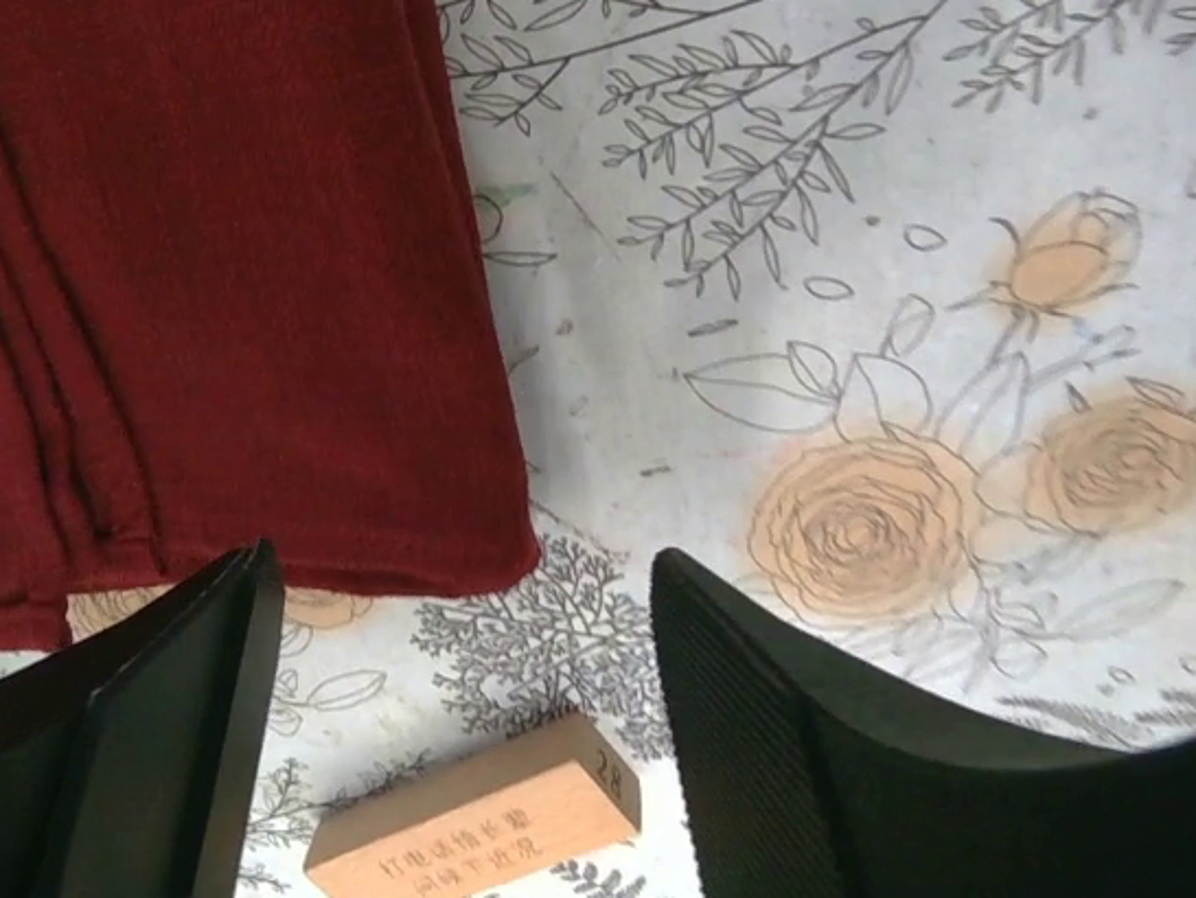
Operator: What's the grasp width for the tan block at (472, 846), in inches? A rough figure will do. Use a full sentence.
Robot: The tan block at (472, 846) is approximately 1 inch in width.
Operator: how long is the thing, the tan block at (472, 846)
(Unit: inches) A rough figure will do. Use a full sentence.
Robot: From one end to the other, the tan block at (472, 846) is roughly 3 inches.
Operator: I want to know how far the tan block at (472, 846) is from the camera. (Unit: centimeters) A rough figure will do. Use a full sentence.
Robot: Seen from the camera, the tan block at (472, 846) lies at a depth of 20 centimeters.
